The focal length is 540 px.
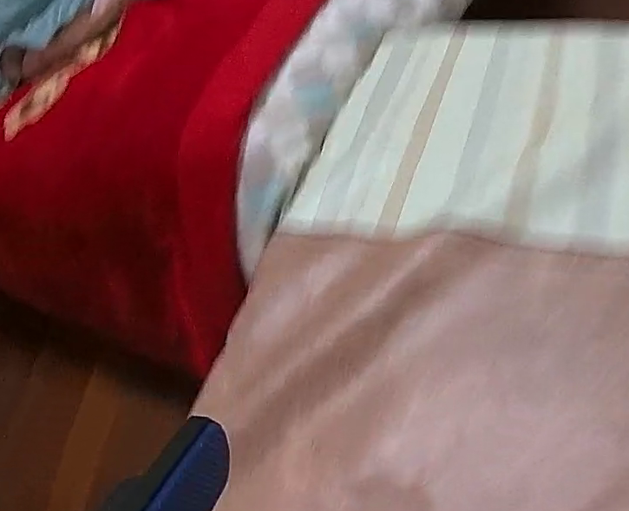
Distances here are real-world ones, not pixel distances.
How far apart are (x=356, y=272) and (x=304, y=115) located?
0.465 ft

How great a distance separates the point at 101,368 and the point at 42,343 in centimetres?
26.4

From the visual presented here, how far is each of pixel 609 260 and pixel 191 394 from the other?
79.3cm

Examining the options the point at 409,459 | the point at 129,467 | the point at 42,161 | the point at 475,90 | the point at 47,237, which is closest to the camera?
the point at 409,459

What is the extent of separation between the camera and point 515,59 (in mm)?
362

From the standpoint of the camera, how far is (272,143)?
37.4 cm

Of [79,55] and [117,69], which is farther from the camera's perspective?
[79,55]

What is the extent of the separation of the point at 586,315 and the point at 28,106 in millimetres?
686

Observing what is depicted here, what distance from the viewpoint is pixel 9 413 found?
3.624 feet

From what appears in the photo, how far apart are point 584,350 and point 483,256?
7.7cm

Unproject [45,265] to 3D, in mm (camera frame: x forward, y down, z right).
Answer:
(607, 11, -341)

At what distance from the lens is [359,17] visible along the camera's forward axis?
44.2cm

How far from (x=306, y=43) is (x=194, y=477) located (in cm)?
38.9

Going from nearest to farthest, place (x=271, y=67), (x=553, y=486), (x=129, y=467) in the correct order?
1. (x=553, y=486)
2. (x=271, y=67)
3. (x=129, y=467)

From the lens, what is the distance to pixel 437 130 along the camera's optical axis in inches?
13.74

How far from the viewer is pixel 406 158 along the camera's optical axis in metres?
0.345

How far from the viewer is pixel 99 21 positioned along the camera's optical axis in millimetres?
673

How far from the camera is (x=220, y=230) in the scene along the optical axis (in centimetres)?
38.1

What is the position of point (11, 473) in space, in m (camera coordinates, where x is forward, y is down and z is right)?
(1.005, 0.472, -0.724)

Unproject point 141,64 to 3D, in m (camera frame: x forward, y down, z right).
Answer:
(0.481, -0.182, -0.177)

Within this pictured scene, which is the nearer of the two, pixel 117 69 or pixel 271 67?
pixel 271 67

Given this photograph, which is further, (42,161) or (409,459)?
(42,161)

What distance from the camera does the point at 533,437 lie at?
8.46 inches
